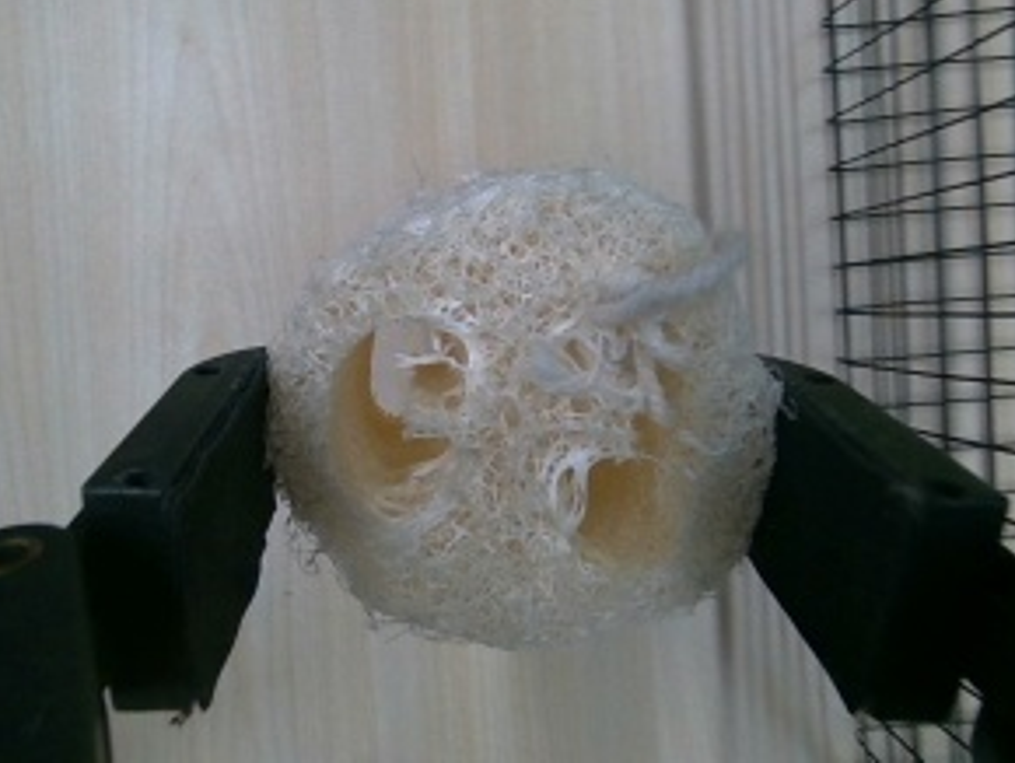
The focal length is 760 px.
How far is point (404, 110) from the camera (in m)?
0.212
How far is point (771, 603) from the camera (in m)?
0.215
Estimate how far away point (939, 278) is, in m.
0.209
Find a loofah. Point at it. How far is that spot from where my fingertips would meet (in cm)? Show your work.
Where the fingertips would meet: at (486, 387), depth ≈ 11.2 cm
Loofah: at (526, 393), depth ≈ 7.5 cm
Forward = object depth - fingertip depth = 7.5 - 11.2 = -3.7 cm
Right of the fingertips ≈ 0.1 cm
Down from the fingertips ≈ -0.2 cm
Straight-line distance = √(forward² + right² + down²) = √((-3.7)² + 0.1² + (-0.2)²) = 3.7 cm
